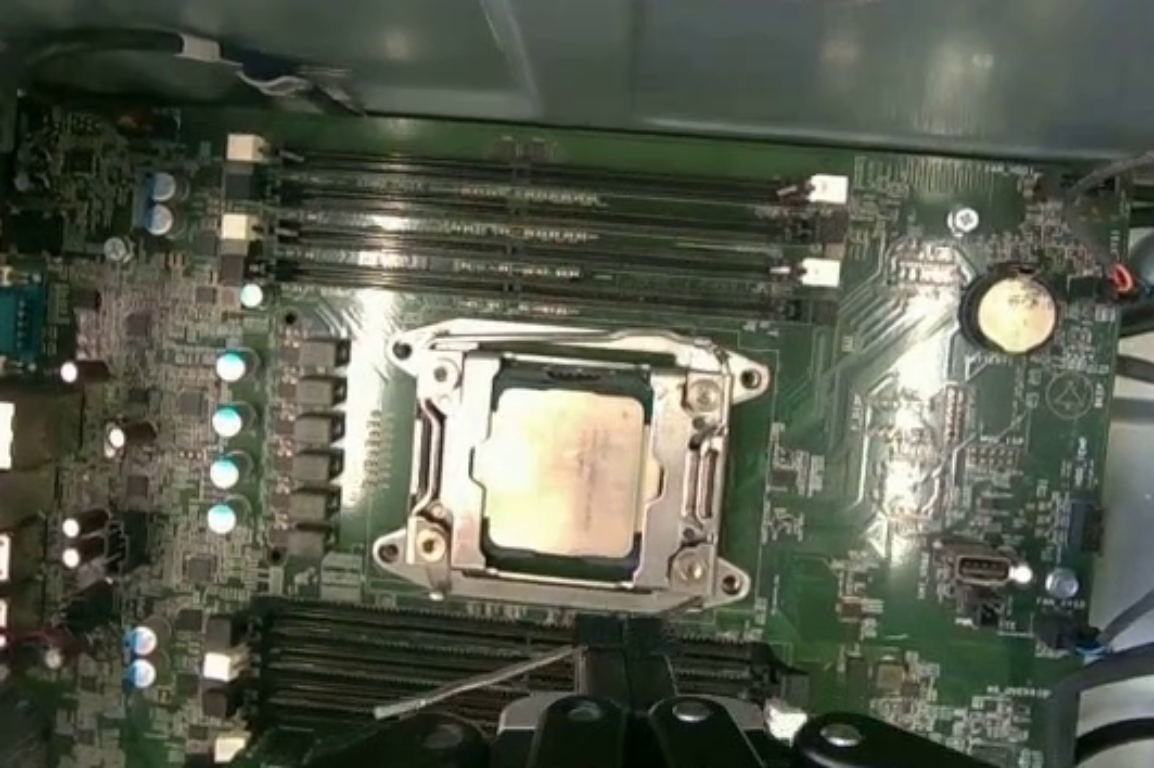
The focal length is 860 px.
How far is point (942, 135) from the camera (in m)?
0.206
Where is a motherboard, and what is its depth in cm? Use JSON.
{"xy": [901, 424], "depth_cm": 23.2}
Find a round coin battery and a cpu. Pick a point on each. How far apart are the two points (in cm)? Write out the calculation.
Round coin battery: at (1007, 311), depth ≈ 22.4 cm
Cpu: at (562, 478), depth ≈ 22.8 cm
Gap across the image ≈ 12.5 cm
Depth gap = 22.8 − 22.4 = 0.4 cm
Total distance = √(gap across the image² + depth gap²) = √(12.5² + 0.4²) = 12.5 cm
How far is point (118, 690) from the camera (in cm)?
24.5
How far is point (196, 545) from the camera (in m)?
0.242
